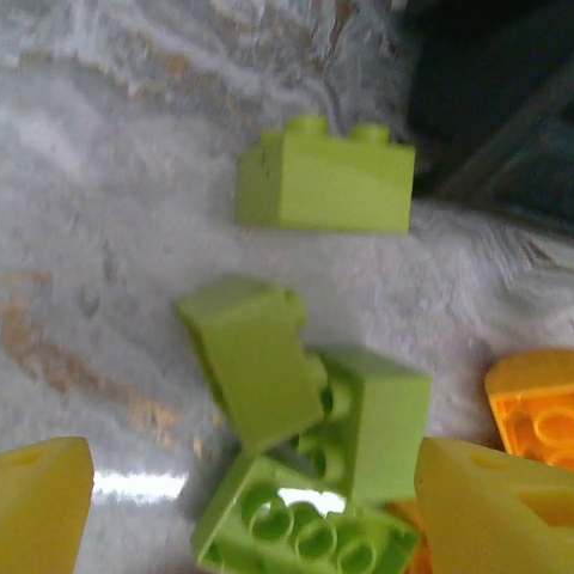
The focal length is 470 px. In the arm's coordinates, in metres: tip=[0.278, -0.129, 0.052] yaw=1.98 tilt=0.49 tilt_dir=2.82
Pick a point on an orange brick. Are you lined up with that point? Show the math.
Orange brick: pixel (553, 413)
Going straight down, the gripper lands at: (242, 449)
Gap right in the image ≈ 0.098 m
Gap up in the image ≈ -0.007 m (measured in the arm's xy plane; from this camera angle, the point appears above the landing spot)
Image right, in the arm's axes = (cos(yaw), sin(yaw)) = (cos(1.98), sin(1.98)) = (-0.398, 0.917)
Image up, in the arm's axes = (-sin(yaw), cos(yaw)) = (-0.917, -0.398)
Move = gap right × image right + gap up × image up = 0.098 × (-0.398, 0.917) + (-0.007) × (-0.917, -0.398) = (-0.033, 0.093) m
New position = tip + move = (0.278, -0.129) + (-0.033, 0.093) = (0.245, -0.036) m
Length of the move = √((-0.033)² + 0.093²) = 0.099 m
Lined up (within 0.02 m)? 0.099 ≥ 0.02, so no
